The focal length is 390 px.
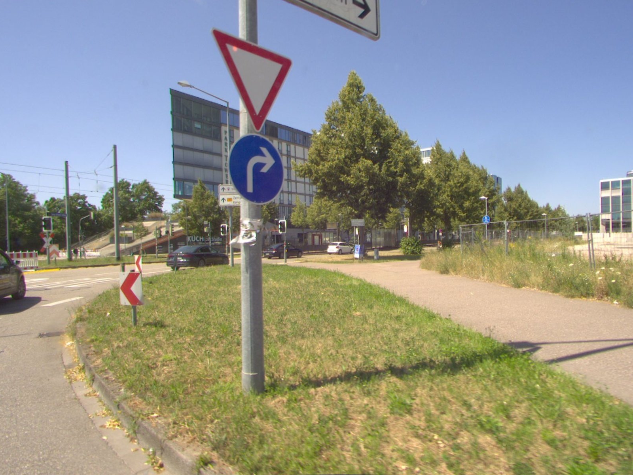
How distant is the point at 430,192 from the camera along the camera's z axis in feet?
133

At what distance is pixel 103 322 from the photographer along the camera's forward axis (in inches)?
269

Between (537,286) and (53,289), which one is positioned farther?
(53,289)

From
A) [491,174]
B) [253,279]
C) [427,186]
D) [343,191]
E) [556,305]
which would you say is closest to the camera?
[556,305]

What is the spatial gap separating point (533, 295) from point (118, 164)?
3063 centimetres

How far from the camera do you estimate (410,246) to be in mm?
39772

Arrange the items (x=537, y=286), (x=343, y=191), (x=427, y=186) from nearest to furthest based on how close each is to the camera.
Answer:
1. (x=537, y=286)
2. (x=343, y=191)
3. (x=427, y=186)

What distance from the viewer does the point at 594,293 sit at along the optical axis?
26.8ft

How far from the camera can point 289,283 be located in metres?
13.4

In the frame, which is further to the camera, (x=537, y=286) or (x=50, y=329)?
(x=537, y=286)

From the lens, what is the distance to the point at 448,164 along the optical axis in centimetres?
4679

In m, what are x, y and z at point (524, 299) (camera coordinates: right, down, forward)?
(4.87, 1.41, 8.80)

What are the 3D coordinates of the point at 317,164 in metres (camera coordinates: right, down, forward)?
(0.09, -5.38, 29.95)

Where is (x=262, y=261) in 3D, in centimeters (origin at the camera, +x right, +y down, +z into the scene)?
(-452, 195, 3290)

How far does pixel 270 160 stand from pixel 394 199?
88.3 ft

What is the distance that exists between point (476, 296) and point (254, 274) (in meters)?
11.0

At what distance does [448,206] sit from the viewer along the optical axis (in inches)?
1735

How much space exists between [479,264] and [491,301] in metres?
4.78

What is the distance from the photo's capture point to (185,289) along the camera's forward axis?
37.3 ft

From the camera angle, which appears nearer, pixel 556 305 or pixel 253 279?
pixel 556 305

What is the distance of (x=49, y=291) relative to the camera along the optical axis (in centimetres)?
1279

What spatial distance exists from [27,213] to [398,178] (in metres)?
80.1

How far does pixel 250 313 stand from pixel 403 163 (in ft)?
75.8
